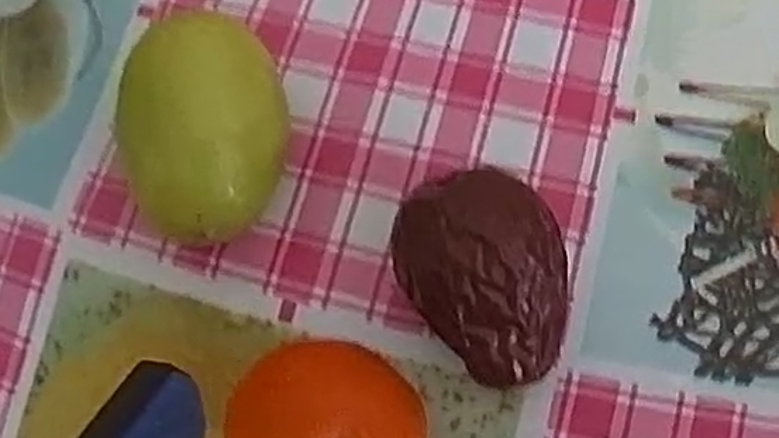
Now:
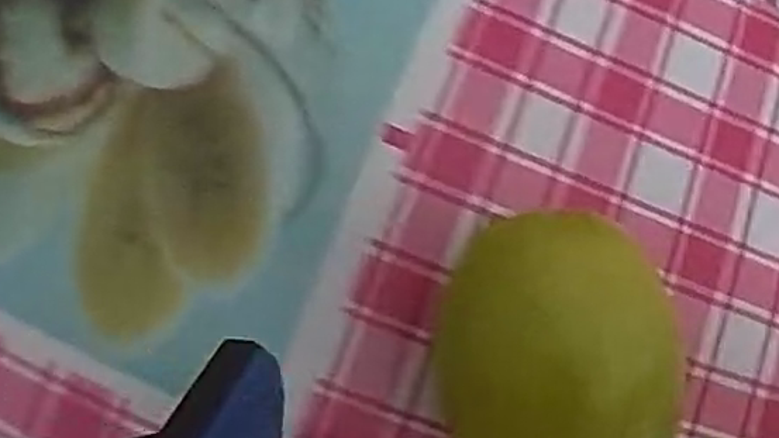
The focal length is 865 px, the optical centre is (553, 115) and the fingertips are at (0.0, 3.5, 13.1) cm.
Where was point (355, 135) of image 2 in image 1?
[121, 16]
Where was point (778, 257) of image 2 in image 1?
[441, 47]
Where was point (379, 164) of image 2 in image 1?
[134, 30]
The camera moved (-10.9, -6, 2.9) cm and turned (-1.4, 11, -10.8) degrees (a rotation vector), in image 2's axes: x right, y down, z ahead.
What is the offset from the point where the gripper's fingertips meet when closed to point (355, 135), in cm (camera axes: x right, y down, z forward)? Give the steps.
In image 1: (121, 16)
Lens distortion: too large to triangulate
Depth by eye ≈ 15.4 cm
Right of the camera = (x − centre x) × depth ÷ focal length = (355 − 553) × 15.4 ÷ 865 = -3.5 cm
Down from the camera = (y − centre y) × depth ÷ focal length = (135 − 115) × 15.4 ÷ 865 = 0.4 cm
From the fingertips = (right, down, depth) − fingertips = (-3.5, 0.4, 15.4) − (0.0, 3.5, 13.1) = (-3.5, -3.1, 2.3) cm
Would the fingertips close on that exact spot? no
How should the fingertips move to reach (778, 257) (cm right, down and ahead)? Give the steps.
In image 1: (441, 47)
Lens distortion: small
Corrected for the turn = (441, 47) rotated by (1.4, -11, 10.8) degrees = (284, -15)
Shift in x = 284 − 778 = -494 px
Pixels from centre = 284 − 553 = -269 px
Depth = (focal length × move right − pixels from centre × move ahead) ÷ shift = (865 × (-10.9) − (-269) × 2.9) ÷ (-494) = (-9428.5 − (-780.1)) ÷ (-494) = -8648.4 ÷ (-494) = 17.5 cm
Right of the camera ≈ 4.7 cm
Down from the camera ≈ 3.0 cm
From the fingertips = (right, down, depth) − fingertips = (4.7, 3.0, 17.5) − (0.0, 3.5, 13.1) = (4.7, -0.5, 4.4) cm
Would the fingertips close on that exact spot? no
